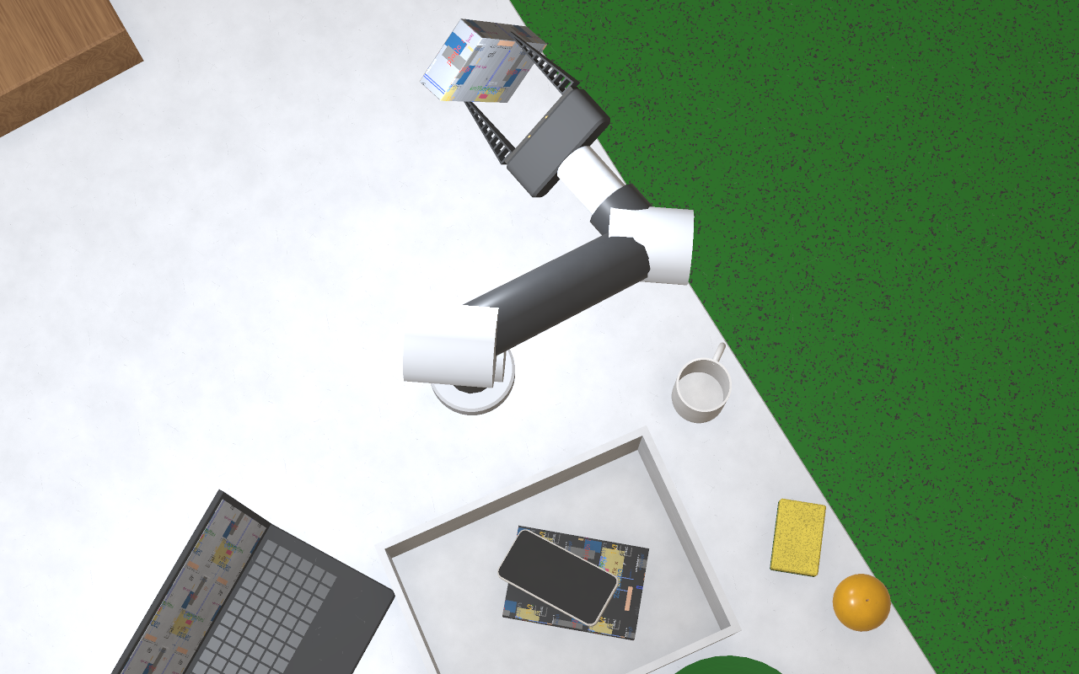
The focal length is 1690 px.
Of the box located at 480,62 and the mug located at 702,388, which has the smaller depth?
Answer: the box
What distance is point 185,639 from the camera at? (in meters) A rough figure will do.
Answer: 2.3 meters
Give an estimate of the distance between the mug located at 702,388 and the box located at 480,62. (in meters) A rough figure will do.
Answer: 0.6 meters
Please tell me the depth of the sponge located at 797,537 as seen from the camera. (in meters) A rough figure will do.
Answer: 2.4 meters
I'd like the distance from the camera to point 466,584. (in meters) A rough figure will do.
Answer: 2.4 meters
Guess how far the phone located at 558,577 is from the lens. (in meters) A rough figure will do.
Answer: 2.3 meters
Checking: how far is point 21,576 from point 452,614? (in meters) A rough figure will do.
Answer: 0.6 meters
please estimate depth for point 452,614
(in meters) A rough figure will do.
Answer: 2.3 meters
